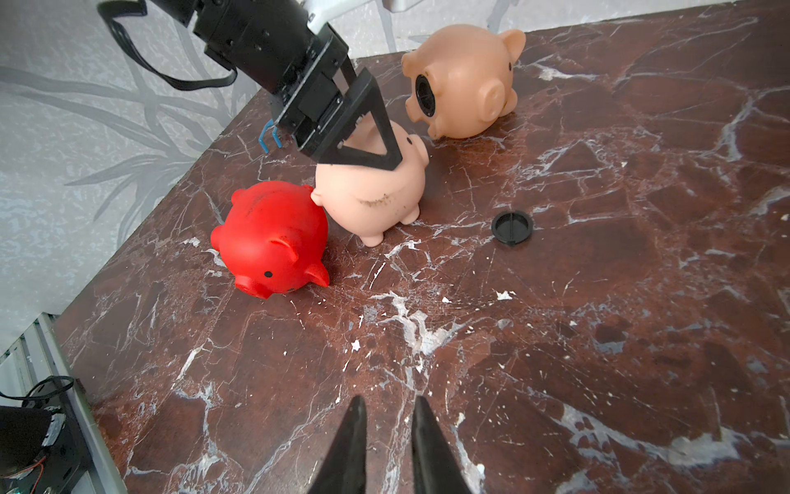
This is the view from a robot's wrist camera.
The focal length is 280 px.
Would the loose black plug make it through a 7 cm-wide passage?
Yes
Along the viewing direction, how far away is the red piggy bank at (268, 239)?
I'd estimate 26.0 cm.
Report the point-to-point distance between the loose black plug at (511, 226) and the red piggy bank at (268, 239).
Around 23.1 cm.
